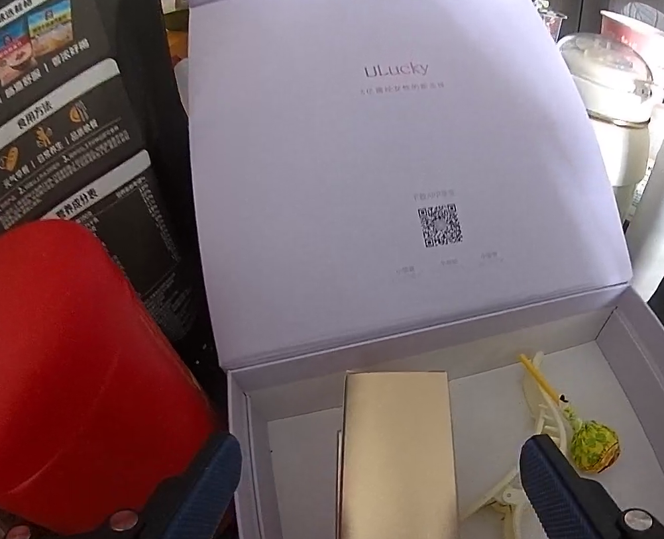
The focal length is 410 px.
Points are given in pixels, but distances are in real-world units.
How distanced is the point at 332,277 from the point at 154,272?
0.311 ft

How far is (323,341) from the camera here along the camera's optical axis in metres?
0.177

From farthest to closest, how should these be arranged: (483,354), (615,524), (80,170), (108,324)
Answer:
(483,354), (80,170), (108,324), (615,524)

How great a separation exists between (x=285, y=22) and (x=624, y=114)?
210 millimetres

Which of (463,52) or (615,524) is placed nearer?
(615,524)

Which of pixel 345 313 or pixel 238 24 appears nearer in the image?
pixel 345 313

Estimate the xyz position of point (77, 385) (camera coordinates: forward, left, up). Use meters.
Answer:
(0.091, 0.069, -0.028)

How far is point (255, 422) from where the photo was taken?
188 mm

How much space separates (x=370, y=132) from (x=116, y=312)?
139 millimetres

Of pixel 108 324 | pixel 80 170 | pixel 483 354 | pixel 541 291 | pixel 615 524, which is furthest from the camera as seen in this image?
pixel 483 354

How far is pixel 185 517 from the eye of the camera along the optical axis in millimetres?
72

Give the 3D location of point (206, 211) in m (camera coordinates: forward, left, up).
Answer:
(0.185, 0.059, 0.028)

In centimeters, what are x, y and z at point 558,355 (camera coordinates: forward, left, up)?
(21.5, -13.6, -5.0)

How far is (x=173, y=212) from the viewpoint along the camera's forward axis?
0.200 m

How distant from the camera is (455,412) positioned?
0.201 m

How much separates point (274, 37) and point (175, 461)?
0.702 feet

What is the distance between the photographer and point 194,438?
0.143 meters

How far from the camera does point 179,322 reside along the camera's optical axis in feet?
0.728

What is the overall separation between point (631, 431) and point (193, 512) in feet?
0.748

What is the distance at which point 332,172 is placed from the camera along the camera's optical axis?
0.615 feet

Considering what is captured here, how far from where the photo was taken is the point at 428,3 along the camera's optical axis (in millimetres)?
206

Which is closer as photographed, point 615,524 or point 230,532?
point 615,524

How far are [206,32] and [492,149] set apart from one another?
175mm
